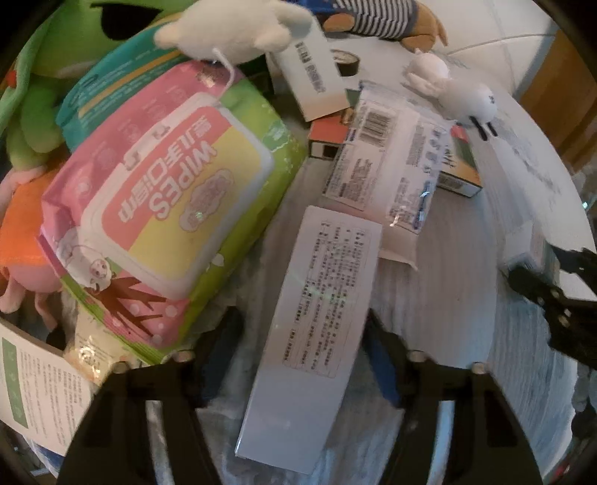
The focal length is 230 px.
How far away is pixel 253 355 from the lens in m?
0.11

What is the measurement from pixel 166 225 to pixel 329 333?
0.08 metres

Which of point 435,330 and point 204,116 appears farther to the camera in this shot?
point 435,330

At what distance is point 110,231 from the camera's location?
0.07 meters

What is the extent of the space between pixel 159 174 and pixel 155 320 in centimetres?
6.6

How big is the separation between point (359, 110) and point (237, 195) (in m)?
0.09

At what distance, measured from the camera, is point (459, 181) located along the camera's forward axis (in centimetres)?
13.8

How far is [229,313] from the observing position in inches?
4.21

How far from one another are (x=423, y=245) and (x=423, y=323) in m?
0.05

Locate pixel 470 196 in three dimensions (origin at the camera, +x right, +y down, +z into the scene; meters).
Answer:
(0.144, -0.047, 0.148)

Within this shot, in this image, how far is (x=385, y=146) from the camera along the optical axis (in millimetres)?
119

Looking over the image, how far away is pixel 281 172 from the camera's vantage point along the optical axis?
0.427 feet

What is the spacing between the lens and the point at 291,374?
89 mm

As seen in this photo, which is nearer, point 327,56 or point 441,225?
point 327,56

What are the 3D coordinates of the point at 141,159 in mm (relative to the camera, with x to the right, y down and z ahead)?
(-66, -39, 75)

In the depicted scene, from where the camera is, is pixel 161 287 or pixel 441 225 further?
pixel 441 225

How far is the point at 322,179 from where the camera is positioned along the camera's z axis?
0.15 meters

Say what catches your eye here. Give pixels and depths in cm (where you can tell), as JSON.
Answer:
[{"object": "clear pouch", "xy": [388, 168]}, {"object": "long white printed box", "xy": [313, 328], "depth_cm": 9.5}]
